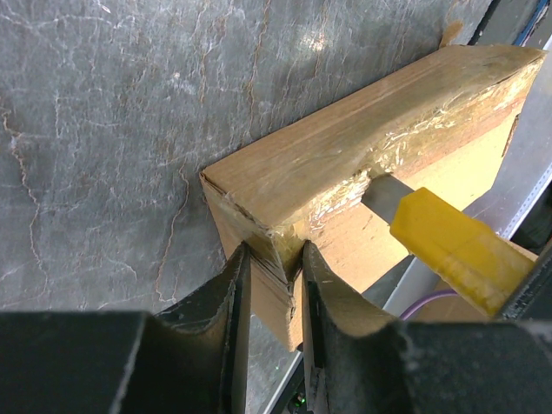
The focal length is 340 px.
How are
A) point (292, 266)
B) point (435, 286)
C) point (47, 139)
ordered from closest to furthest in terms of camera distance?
point (47, 139)
point (292, 266)
point (435, 286)

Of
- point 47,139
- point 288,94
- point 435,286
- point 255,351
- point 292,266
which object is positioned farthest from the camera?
point 435,286

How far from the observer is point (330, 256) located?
0.503ft

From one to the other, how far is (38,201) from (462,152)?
0.632 ft

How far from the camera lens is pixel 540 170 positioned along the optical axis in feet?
1.749

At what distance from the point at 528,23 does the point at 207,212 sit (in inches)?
11.41

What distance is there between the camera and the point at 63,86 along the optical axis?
10.0 centimetres

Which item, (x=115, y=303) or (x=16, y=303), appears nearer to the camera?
(x=16, y=303)

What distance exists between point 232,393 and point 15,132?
9.4 cm

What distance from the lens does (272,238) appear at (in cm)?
11.7

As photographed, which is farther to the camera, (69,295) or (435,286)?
(435,286)

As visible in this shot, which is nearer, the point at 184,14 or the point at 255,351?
the point at 184,14

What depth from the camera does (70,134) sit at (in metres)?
0.107

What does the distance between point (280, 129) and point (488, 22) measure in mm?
181

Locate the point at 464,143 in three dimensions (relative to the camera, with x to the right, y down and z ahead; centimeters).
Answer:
(9.9, -3.4, 17.6)

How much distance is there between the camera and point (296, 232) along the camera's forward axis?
124mm

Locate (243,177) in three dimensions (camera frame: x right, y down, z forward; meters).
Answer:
(-0.012, -0.011, 0.133)

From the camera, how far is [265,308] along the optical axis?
0.160m

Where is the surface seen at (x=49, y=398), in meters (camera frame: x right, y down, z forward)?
(-0.020, 0.017, 0.030)

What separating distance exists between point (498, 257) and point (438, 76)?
10.6cm

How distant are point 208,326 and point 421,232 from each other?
89 mm

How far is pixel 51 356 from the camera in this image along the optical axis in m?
0.032

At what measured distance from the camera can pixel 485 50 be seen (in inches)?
7.42
